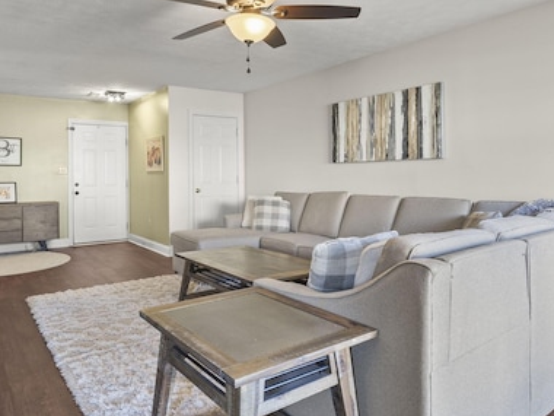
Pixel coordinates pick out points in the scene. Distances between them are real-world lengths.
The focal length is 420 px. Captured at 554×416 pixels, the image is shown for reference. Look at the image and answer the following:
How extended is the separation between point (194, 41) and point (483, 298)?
3.15 m

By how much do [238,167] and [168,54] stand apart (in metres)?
2.43

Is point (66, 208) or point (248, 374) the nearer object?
point (248, 374)

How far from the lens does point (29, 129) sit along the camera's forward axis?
6.11 metres

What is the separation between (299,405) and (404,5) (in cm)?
273

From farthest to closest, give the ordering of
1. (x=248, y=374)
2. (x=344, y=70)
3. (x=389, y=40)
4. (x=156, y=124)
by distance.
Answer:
(x=156, y=124) > (x=344, y=70) > (x=389, y=40) > (x=248, y=374)

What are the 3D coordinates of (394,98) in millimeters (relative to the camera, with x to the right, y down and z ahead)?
(1138, -1086, 4188)

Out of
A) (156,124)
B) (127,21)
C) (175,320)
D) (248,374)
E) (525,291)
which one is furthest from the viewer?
(156,124)

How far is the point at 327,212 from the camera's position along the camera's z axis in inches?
183

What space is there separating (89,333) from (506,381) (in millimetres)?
2524

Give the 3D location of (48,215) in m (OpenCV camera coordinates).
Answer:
(-3.32, 0.10, 5.95)

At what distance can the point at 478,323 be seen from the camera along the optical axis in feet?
5.12

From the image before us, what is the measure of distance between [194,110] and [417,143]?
3.09m

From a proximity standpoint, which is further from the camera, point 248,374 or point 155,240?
point 155,240

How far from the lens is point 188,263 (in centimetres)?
340

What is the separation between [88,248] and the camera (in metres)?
6.32

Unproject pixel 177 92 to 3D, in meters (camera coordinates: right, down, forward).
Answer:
(-1.37, -1.58, 5.57)

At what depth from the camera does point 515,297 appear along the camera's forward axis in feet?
5.74

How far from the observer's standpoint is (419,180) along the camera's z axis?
4.10m

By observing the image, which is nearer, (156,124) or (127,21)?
(127,21)

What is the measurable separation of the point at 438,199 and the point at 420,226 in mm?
283

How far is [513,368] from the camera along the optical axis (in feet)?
5.84

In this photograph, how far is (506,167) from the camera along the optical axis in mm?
3469
